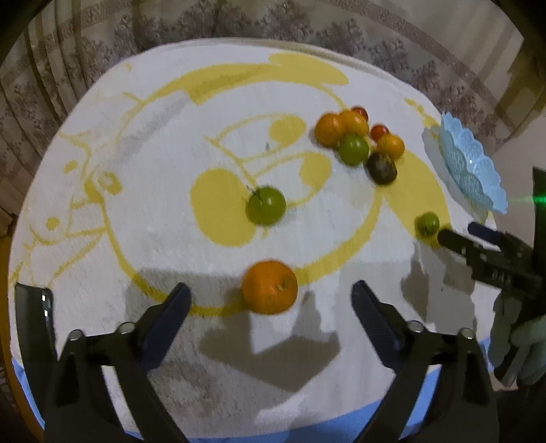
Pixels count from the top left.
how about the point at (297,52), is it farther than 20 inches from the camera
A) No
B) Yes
A
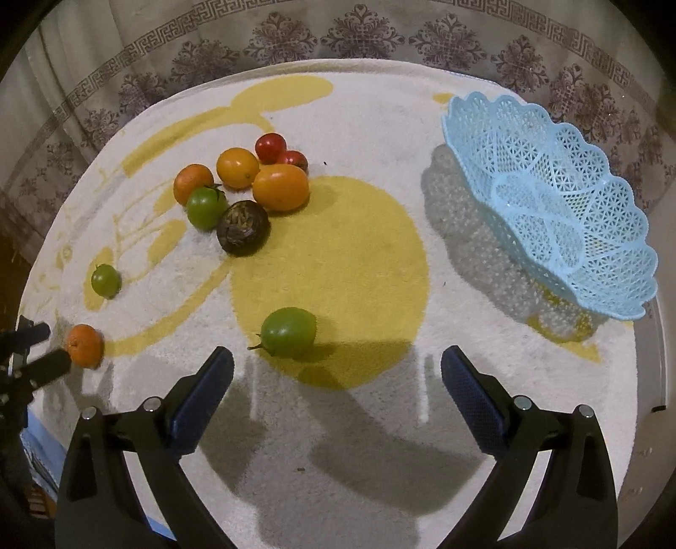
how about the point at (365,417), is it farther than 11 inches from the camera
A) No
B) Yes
A
